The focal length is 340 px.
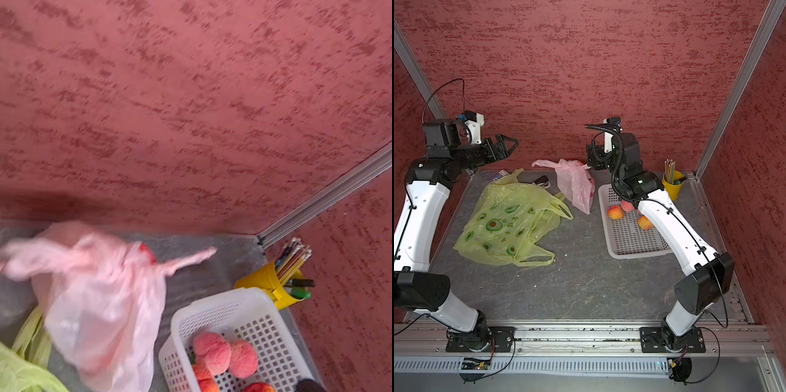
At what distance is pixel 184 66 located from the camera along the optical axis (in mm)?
421

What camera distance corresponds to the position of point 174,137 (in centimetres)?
52.3

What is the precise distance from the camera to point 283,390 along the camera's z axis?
65.0 cm

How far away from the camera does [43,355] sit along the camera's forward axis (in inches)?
16.74

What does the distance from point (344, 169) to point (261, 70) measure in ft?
1.513

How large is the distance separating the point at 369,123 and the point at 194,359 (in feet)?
1.715

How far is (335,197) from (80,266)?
28.08 inches

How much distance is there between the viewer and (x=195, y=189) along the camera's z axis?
0.678 m

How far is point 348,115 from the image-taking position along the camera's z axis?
2.185 feet

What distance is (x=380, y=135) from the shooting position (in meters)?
0.787

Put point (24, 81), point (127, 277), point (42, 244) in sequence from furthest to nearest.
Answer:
point (127, 277), point (24, 81), point (42, 244)

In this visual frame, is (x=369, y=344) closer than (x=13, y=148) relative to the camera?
No

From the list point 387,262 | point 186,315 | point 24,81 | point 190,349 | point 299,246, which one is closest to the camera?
point 24,81

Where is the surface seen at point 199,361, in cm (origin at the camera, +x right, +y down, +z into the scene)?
(0.2, 26.4, 58.4)

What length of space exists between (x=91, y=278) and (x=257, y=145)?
377 millimetres

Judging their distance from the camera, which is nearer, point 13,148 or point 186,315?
point 13,148

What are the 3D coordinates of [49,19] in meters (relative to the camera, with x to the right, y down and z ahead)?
(-0.141, -0.159, 0.309)

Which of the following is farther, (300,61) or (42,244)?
(300,61)

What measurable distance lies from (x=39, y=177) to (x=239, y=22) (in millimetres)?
332

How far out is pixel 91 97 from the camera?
0.401 m

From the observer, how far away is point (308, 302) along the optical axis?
0.951 meters

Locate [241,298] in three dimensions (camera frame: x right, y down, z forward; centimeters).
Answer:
(7.6, 17.6, 64.6)

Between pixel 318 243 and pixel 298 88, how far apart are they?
0.509 metres
